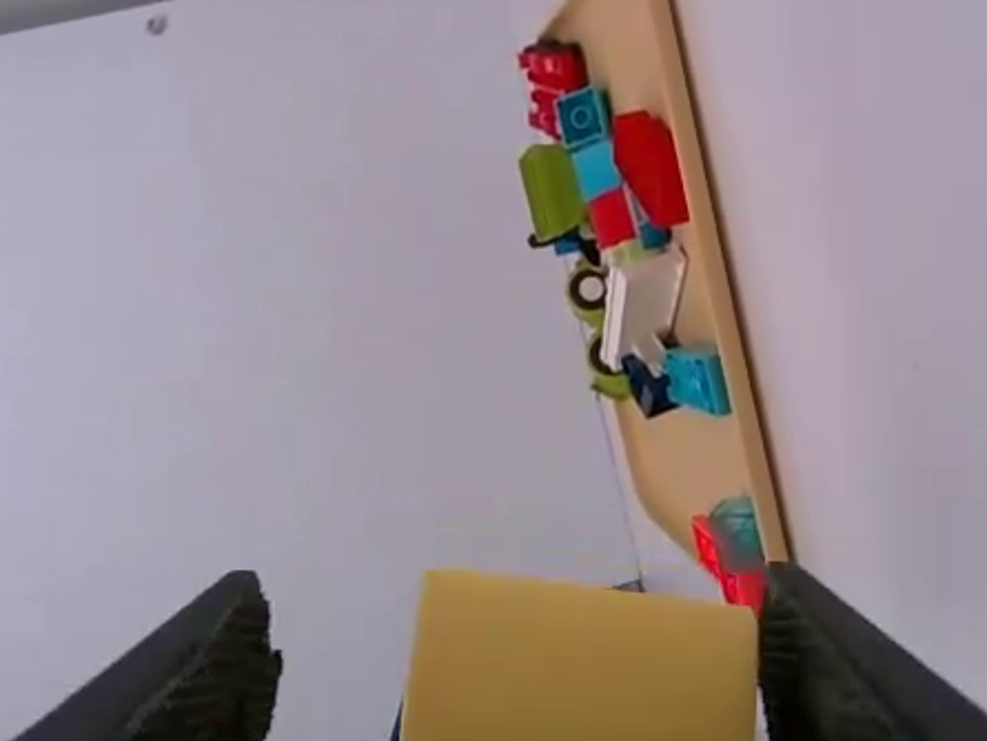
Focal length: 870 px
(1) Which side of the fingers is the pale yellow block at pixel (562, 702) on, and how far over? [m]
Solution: 0.004 right
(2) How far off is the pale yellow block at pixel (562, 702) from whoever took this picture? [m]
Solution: 0.082
